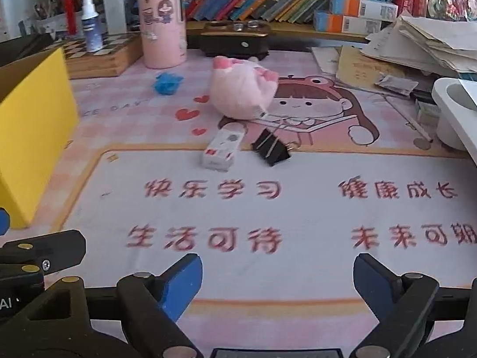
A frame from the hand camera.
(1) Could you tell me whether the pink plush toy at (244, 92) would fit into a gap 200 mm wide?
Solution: yes
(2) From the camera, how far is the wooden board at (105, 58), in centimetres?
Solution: ~51.6 cm
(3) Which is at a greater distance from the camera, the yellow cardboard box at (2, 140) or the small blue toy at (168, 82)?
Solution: the small blue toy
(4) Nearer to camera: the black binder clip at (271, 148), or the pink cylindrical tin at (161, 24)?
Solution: the black binder clip
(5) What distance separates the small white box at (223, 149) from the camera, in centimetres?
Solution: ~34.7 cm
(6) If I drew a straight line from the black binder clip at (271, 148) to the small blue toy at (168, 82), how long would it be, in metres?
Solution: ~0.225 m
